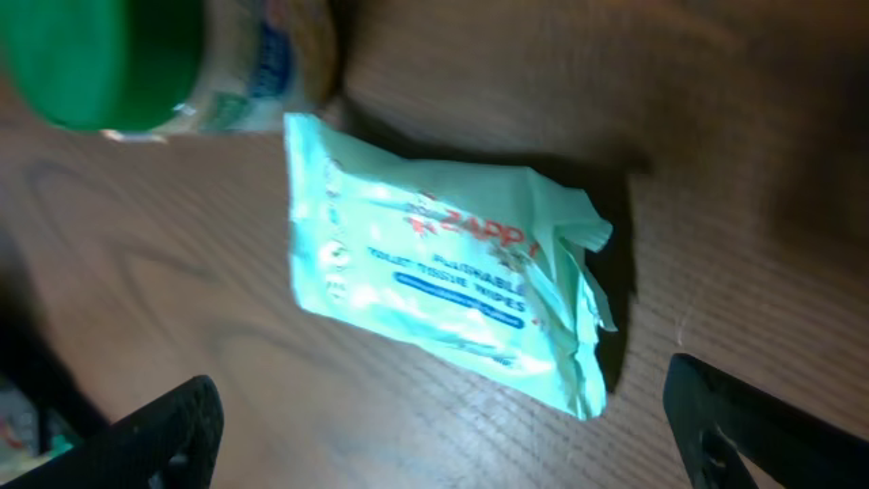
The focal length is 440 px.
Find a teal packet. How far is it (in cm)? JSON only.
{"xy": [439, 246], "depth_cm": 14.0}
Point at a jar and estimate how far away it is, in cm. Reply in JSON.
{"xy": [152, 67], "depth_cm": 11.4}
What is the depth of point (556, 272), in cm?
12.1
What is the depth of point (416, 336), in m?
0.159
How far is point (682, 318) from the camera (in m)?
0.136
